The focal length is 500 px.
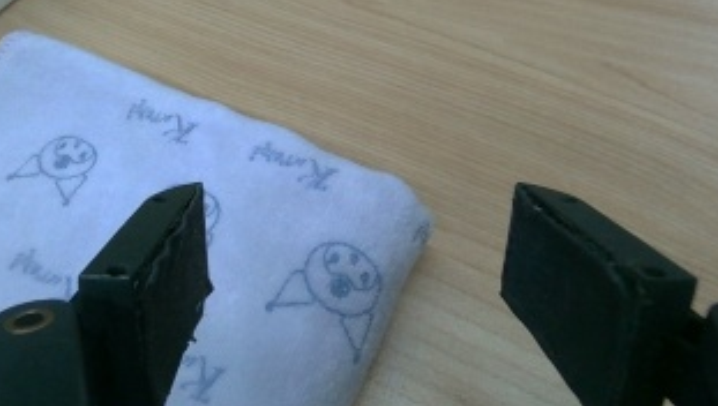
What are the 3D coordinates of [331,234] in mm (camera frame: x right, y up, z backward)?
(-7, -8, -132)

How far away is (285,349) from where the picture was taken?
11.9cm

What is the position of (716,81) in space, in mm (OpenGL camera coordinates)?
(135, 46, -200)

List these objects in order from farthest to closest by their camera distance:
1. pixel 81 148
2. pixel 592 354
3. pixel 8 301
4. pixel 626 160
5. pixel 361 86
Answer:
pixel 361 86, pixel 626 160, pixel 81 148, pixel 8 301, pixel 592 354

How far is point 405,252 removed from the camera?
0.459ft

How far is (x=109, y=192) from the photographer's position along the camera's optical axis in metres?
0.149

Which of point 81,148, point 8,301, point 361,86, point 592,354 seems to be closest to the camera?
point 592,354

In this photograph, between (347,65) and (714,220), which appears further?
(347,65)

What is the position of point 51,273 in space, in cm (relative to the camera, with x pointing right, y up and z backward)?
(-8.7, -2.0, -13.6)

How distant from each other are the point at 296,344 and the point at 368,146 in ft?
0.295

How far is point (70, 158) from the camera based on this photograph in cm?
15.7

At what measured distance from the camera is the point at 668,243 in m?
0.165

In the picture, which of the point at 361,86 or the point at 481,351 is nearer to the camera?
the point at 481,351

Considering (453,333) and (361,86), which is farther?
(361,86)

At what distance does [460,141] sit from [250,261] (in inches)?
3.73

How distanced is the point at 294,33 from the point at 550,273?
17.3 cm

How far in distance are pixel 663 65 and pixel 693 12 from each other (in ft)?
0.125

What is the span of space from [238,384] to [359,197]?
2.20 inches

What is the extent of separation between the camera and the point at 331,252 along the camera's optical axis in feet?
0.424

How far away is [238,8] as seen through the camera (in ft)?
0.770

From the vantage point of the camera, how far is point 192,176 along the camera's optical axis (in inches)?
5.80

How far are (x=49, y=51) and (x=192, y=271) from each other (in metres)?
0.139

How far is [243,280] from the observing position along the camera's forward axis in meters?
0.129
